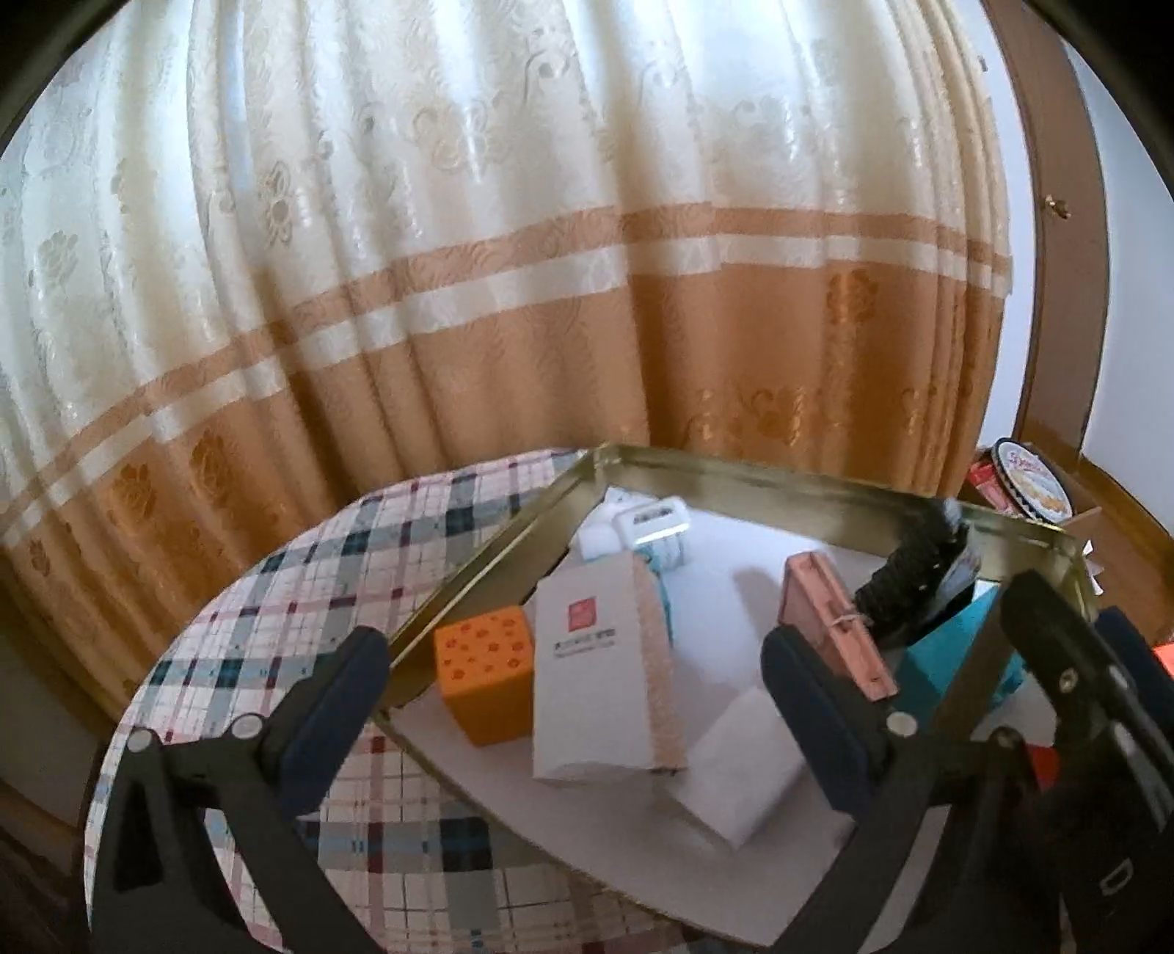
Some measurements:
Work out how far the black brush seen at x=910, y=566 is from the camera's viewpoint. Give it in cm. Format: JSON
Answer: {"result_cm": 14}
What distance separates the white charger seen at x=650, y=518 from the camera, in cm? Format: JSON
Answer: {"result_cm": 22}
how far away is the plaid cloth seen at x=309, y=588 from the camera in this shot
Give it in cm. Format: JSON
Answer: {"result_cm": 27}
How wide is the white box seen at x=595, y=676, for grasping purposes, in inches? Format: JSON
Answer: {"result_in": 2}
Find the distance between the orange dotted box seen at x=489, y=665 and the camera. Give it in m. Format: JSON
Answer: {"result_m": 0.16}
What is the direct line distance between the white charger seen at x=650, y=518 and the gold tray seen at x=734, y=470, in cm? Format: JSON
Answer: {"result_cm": 6}
